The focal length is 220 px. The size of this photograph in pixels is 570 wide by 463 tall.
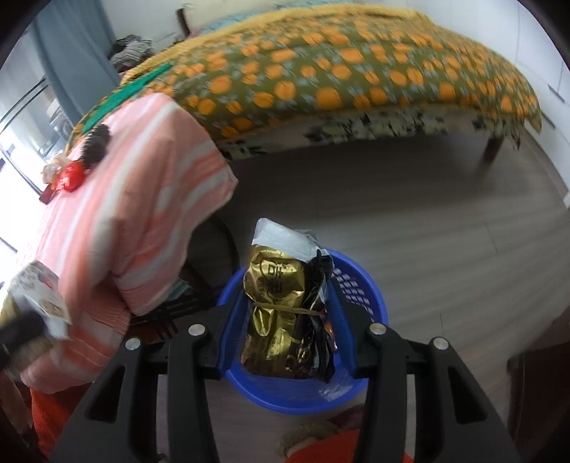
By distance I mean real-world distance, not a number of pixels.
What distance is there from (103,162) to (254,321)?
31.8cm

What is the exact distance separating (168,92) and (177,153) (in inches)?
11.58

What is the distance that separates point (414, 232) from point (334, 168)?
0.356 meters

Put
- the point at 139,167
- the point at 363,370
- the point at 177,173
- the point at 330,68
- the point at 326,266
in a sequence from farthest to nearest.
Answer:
the point at 330,68 > the point at 177,173 > the point at 139,167 > the point at 326,266 > the point at 363,370

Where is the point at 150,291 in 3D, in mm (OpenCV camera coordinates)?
(-194, 80, 266)

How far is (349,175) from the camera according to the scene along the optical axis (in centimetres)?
71.7

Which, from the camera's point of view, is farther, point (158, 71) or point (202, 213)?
point (158, 71)

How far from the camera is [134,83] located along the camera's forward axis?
558 mm

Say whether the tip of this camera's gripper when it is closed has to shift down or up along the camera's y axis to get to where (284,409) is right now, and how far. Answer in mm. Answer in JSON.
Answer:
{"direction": "down", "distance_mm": 194}

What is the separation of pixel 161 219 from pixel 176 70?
0.453m

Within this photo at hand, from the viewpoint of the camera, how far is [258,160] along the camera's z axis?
0.840 metres

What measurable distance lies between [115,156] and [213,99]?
0.899ft

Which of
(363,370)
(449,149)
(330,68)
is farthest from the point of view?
(449,149)

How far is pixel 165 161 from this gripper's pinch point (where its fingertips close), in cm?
22.7

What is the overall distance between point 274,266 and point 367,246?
53.8 centimetres

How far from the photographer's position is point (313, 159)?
785 mm

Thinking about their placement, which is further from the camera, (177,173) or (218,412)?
(218,412)

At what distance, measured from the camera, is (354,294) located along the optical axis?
0.365 meters

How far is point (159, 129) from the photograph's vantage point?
23.0 cm

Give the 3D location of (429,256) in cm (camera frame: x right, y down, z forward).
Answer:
(41.7, 6.0, 53.2)

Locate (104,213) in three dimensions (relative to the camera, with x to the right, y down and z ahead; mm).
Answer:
(-175, -22, 158)

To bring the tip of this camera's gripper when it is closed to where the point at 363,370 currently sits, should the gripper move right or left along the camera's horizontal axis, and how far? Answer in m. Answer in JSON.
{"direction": "right", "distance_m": 0.026}

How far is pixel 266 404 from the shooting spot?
0.228 meters

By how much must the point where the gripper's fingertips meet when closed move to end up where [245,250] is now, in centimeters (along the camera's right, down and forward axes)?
(-12.2, 0.8, 53.0)

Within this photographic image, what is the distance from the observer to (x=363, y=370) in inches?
2.38

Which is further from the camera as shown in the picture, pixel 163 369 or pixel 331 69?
pixel 331 69

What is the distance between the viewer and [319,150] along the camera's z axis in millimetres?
803
